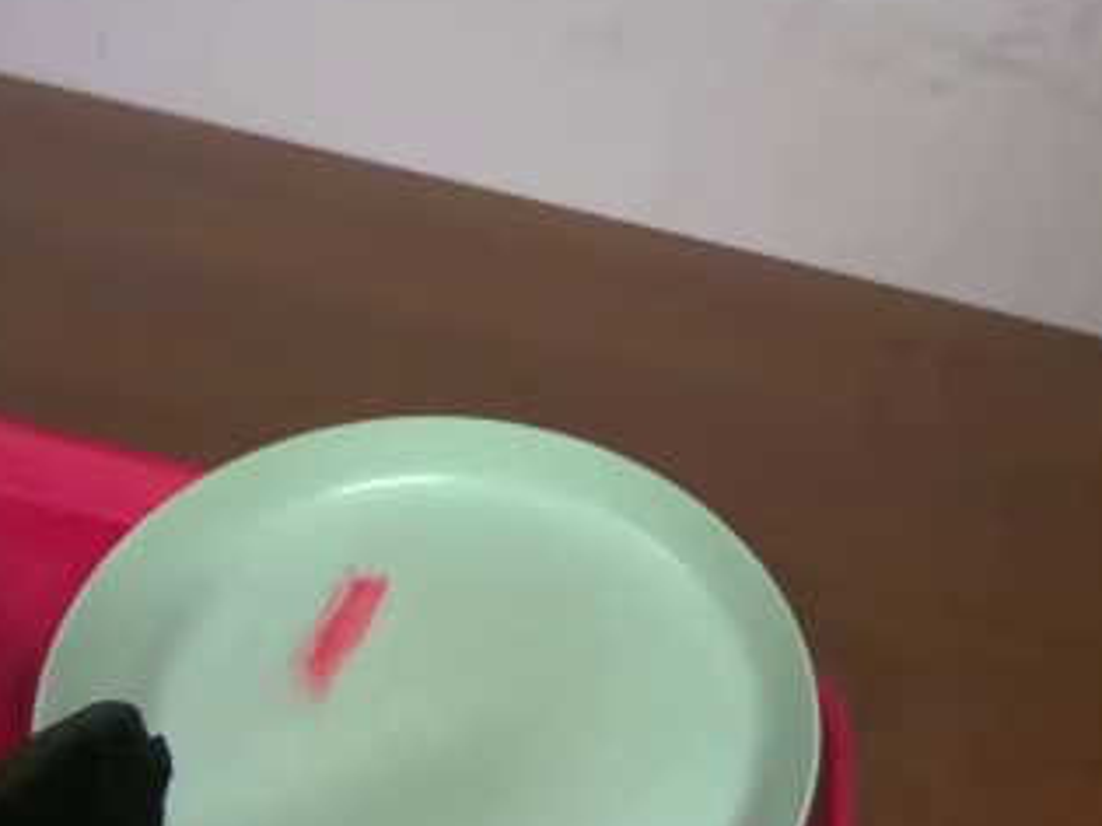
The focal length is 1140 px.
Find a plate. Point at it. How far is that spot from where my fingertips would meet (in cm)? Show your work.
Where the fingertips would meet: pixel (694, 766), depth ≈ 9.5 cm
Plate: pixel (446, 638), depth ≈ 31.4 cm
Ahead = object depth - fingertip depth = 31.4 - 9.5 = 21.9 cm
Right of the fingertips ≈ -6.9 cm
Down from the fingertips ≈ 4.5 cm
Straight-line distance = sqrt(ahead^2 + right^2 + down^2) = sqrt(21.9^2 + (-6.9)^2 + 4.5^2) = 23.4 cm
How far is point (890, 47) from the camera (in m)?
0.576
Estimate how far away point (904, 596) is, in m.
0.404
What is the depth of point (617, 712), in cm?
30.6
